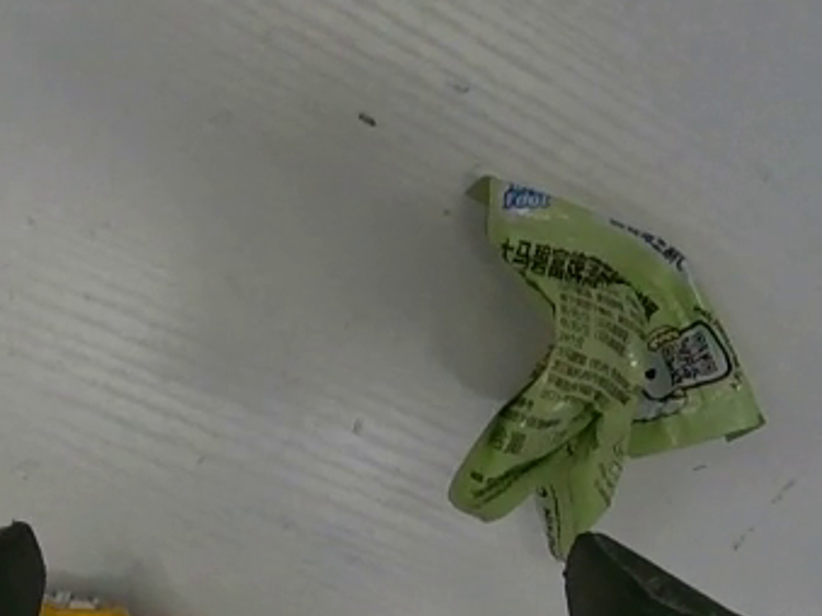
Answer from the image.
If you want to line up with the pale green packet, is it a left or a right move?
That's right.
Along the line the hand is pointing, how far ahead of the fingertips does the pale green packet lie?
Roughly 2.3 inches.
